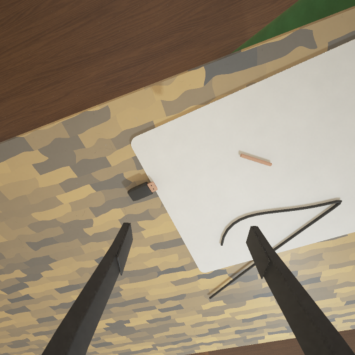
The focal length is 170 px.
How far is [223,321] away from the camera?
408mm

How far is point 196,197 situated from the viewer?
250 millimetres

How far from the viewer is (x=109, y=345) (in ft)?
1.50

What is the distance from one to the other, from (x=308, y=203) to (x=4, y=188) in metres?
0.45

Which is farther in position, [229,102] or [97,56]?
[97,56]

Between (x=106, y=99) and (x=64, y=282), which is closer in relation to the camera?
(x=64, y=282)

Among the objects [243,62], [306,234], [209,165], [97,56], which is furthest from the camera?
[97,56]

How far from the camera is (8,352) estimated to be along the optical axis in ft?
1.55

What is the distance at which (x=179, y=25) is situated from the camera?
34.51 inches

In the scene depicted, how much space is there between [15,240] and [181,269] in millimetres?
296

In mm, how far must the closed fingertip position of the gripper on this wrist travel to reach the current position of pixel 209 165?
106

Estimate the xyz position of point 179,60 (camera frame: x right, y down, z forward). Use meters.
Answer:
(0.012, -0.651, 0.945)

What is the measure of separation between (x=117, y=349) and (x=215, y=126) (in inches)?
24.93

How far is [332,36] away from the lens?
17.1 centimetres

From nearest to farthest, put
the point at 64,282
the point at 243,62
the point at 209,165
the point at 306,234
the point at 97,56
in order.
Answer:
the point at 243,62
the point at 209,165
the point at 306,234
the point at 64,282
the point at 97,56

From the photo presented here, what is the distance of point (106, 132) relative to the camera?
21.1 cm

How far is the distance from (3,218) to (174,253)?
0.28 metres

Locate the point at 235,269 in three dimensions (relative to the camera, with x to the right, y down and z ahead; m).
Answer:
(0.112, 0.176, 0.324)

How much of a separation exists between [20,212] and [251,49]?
382 mm

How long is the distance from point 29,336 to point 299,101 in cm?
75.7

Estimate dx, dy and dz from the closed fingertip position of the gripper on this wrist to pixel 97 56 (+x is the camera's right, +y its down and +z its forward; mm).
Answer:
(-454, -721, 781)

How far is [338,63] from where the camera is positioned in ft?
0.59

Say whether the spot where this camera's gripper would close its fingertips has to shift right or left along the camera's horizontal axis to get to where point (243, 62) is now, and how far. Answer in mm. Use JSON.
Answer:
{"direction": "right", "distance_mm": 59}

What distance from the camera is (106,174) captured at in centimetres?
23.6

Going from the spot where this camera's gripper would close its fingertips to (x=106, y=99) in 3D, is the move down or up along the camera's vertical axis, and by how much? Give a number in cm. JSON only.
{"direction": "up", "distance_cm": 52.6}

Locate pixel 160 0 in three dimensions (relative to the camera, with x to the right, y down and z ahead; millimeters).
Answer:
(-86, -875, 836)
